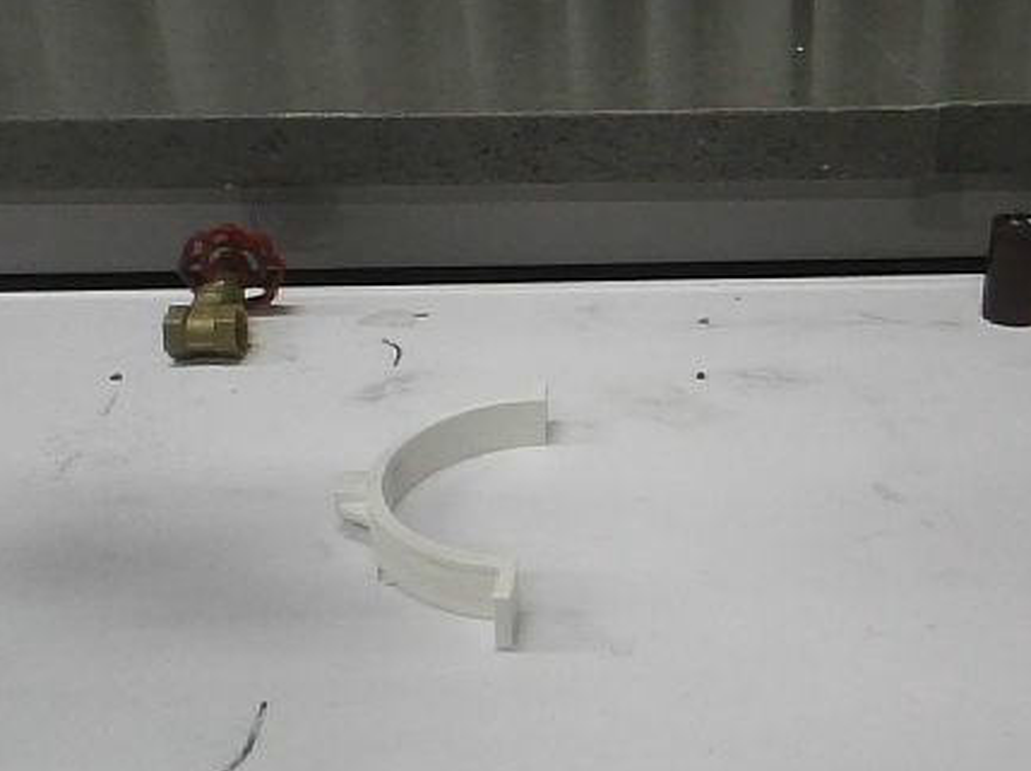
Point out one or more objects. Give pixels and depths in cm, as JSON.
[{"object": "grey stone countertop", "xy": [63, 80], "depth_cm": 126.3}, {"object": "brass valve red handle", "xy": [229, 267], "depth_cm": 59.8}]
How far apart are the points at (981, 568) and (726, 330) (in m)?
0.223
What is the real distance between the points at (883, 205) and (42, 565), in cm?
44.9
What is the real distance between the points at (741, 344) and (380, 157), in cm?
21.6
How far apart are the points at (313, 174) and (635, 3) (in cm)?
74.3
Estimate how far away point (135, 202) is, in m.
0.650
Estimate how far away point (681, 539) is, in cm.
42.7
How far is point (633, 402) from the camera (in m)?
0.524
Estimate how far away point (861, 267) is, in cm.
66.3
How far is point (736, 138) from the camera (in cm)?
62.0
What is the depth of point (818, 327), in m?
0.597
